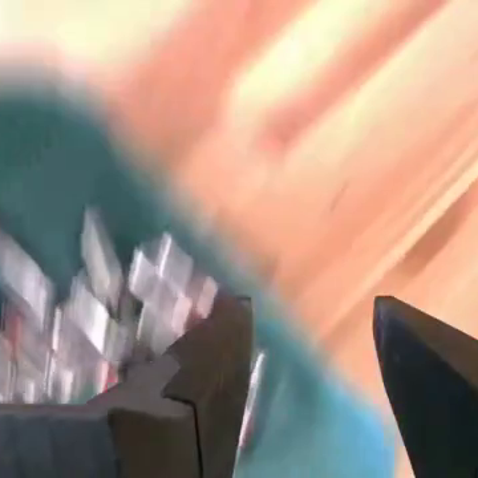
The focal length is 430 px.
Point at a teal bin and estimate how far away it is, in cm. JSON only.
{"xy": [25, 161], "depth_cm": 18.7}
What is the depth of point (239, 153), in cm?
21.1
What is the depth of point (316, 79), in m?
0.22
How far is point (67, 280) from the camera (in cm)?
19.7
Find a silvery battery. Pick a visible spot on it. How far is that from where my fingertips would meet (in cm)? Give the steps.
Where the fingertips would meet: pixel (320, 317), depth ≈ 11.0 cm
Silvery battery: pixel (16, 272), depth ≈ 19.1 cm
Forward = object depth − fingertip depth = 19.1 − 11.0 = 8.1 cm
Right of the fingertips ≈ -12.8 cm
Down from the fingertips ≈ -0.5 cm
Straight-line distance = √(forward² + right² + down²) = √(8.1² + (-12.8)² + (-0.5)²) = 15.2 cm
